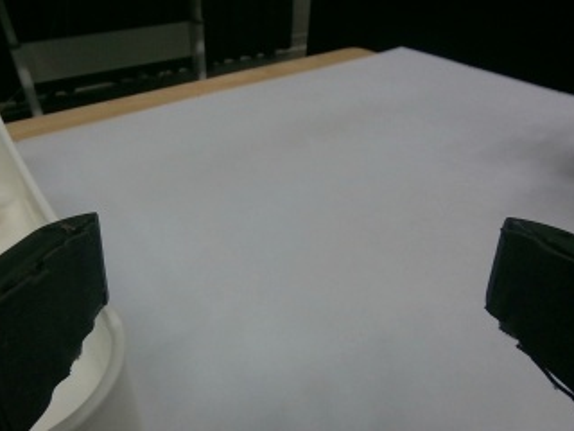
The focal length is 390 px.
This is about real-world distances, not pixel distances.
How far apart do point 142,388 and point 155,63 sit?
2023 millimetres

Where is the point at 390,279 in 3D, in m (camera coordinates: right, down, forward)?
(0.064, 0.040, 0.248)

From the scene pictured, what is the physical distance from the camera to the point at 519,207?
324 mm

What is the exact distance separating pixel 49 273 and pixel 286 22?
2642 mm

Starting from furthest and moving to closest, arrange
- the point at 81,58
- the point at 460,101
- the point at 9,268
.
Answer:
the point at 81,58 > the point at 460,101 > the point at 9,268

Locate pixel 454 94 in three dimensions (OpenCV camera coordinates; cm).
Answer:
(21.6, -15.7, 51.8)

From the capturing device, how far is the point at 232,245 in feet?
0.852

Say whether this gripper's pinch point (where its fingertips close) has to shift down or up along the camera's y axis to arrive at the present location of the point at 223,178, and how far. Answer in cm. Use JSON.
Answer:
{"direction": "up", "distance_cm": 3.7}

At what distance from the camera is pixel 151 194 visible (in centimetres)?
29.5

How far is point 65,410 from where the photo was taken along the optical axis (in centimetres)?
16.4

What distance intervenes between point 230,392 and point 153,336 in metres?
0.051

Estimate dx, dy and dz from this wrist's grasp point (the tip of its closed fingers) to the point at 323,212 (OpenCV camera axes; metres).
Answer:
(0.025, -0.008, 0.183)

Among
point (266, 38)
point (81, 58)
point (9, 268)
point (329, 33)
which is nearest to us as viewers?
point (9, 268)

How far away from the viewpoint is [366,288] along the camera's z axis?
240 millimetres

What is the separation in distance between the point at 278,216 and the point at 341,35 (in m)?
1.183

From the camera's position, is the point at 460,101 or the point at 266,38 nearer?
the point at 460,101

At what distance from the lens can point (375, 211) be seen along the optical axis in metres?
0.303

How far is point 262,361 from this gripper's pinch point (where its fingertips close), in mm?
106

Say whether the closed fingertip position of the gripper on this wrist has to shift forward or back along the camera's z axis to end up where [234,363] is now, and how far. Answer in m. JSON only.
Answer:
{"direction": "forward", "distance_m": 0.079}

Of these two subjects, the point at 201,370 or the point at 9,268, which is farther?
the point at 201,370

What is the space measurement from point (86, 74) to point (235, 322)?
1.789 m

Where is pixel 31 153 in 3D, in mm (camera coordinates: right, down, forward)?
(-228, -55, 329)

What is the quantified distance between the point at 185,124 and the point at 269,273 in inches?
8.64

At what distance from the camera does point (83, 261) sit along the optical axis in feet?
0.246

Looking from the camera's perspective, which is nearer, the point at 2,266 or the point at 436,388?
the point at 2,266

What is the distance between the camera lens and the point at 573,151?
0.412 meters

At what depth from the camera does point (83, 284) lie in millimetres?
75
